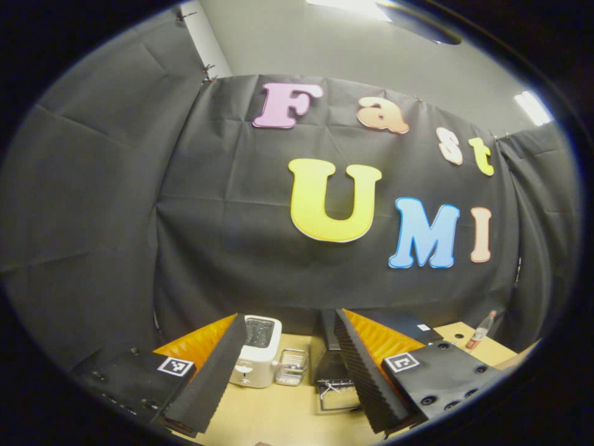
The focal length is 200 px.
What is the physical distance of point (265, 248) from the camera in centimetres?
67.4

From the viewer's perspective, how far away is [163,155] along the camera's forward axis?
2.024 ft

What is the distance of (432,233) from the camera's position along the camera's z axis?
2.233ft

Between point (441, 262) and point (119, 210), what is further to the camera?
point (441, 262)

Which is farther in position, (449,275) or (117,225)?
(449,275)

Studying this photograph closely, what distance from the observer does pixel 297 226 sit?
2.207 feet

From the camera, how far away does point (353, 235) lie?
668mm

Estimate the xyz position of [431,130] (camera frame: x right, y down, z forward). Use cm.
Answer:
(68.3, -52.6, 71.5)

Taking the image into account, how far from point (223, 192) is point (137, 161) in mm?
363

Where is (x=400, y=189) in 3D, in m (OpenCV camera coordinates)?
(0.412, -0.153, 0.704)

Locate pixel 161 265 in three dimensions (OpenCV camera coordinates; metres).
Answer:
(-0.555, 0.196, 0.656)

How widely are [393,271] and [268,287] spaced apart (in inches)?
18.61

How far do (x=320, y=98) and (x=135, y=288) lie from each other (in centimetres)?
117.3

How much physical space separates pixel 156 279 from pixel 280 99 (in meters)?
1.071

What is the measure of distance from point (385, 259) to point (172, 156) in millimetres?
977

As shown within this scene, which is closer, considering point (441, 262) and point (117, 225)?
point (117, 225)

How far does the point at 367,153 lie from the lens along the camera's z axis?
717 mm

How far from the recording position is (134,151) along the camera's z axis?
0.470 metres

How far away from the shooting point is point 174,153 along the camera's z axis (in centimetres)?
67.4

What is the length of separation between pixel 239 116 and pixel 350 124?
1.572ft

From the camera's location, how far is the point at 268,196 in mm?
690
